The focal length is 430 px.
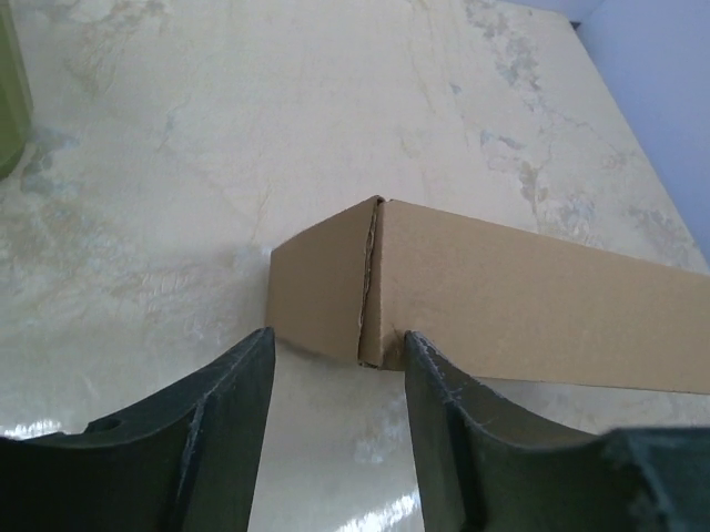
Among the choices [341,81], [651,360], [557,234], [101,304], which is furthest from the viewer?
[557,234]

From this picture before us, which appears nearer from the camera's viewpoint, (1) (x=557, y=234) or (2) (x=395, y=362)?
(2) (x=395, y=362)

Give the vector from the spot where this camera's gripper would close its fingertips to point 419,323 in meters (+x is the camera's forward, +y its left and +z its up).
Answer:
(0.017, -0.030, 0.004)

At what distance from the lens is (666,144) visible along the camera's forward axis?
0.669 m

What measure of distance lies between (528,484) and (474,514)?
19 mm

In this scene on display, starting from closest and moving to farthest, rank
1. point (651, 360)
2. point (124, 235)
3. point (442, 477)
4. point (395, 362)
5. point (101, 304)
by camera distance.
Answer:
point (442, 477)
point (395, 362)
point (651, 360)
point (101, 304)
point (124, 235)

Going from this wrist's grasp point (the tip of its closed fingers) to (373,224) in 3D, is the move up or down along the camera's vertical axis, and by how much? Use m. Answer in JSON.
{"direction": "up", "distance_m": 0.042}

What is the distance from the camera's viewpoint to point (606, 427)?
411 mm

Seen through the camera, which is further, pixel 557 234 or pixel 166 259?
pixel 557 234

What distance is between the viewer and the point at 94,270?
0.920 ft

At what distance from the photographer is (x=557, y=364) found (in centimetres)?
18.7

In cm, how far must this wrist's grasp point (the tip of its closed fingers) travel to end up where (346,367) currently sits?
18.6

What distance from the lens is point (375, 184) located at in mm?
407

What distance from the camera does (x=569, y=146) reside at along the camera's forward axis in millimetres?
571

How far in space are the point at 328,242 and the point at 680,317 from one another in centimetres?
18.7

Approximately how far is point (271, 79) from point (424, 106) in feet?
0.563

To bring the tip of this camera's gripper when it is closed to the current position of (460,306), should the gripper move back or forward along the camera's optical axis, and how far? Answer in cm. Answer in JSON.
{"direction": "forward", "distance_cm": 2.6}

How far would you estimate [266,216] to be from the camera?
1.141 feet

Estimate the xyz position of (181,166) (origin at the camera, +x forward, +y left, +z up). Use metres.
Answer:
(0.334, 0.140, 0.080)

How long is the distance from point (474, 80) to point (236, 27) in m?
0.291

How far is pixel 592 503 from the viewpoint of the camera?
0.122ft

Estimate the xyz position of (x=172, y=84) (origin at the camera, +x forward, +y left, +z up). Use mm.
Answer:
(358, 158, 154)

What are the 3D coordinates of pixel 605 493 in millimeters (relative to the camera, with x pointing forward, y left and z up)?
(35, -20, -19)

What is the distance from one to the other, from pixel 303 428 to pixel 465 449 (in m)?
0.251

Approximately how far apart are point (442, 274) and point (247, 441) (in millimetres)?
98

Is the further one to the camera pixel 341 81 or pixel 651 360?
pixel 341 81

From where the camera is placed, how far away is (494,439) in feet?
0.198
